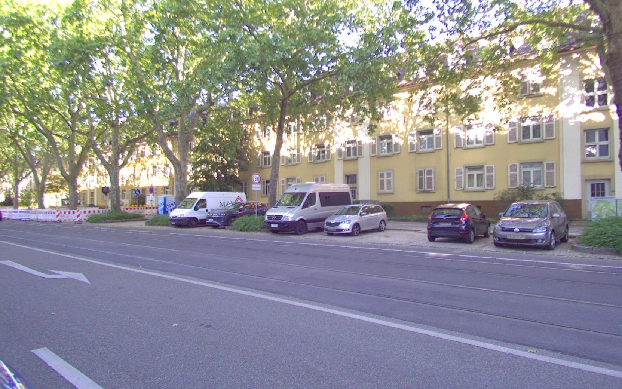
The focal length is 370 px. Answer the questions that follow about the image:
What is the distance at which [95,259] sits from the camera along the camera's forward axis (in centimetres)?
1015

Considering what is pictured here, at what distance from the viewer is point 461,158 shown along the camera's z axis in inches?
1045

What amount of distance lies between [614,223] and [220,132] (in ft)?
109

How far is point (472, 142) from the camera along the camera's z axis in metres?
26.6

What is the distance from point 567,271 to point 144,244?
12964 mm

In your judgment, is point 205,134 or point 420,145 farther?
point 205,134

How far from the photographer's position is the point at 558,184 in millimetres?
22910

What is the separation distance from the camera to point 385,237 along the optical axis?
17.3 metres

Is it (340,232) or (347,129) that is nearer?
(340,232)

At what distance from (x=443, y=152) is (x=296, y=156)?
46.4ft

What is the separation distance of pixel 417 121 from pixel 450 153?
11.8 ft

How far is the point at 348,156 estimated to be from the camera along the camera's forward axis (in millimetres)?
33144

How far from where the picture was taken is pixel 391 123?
30.0 m

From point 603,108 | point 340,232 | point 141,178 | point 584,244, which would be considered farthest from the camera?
point 141,178

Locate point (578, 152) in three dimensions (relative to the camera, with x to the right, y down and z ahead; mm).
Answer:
(15887, -2437, 22186)

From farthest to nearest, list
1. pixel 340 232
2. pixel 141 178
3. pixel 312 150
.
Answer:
pixel 141 178, pixel 312 150, pixel 340 232

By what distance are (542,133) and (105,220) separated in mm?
34335

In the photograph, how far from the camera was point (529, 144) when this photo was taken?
78.6ft

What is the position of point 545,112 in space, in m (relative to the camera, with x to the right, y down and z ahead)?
(14.70, -4.98, 23.43)

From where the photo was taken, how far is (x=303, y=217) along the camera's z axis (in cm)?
1848

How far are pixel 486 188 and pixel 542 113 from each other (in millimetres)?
5615

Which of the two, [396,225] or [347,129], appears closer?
[396,225]

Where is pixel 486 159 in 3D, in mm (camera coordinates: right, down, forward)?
(11967, -2300, 25529)
